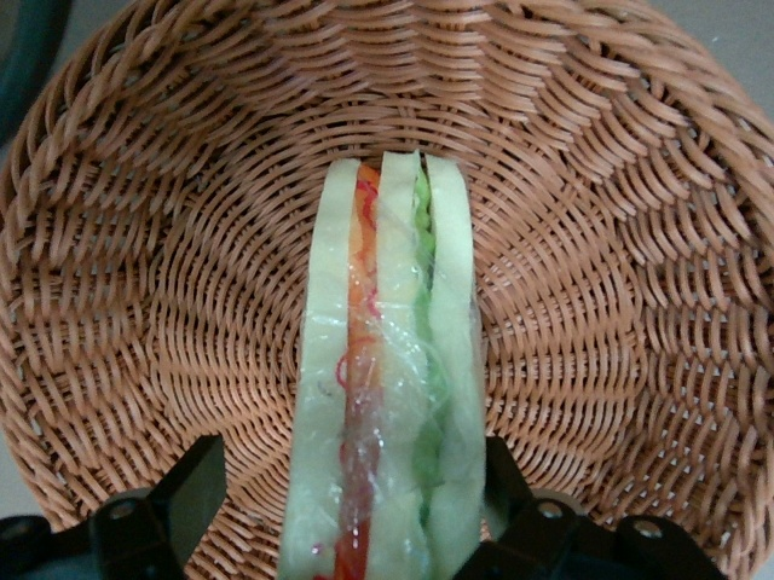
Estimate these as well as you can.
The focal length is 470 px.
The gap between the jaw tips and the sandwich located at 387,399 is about 45 mm.
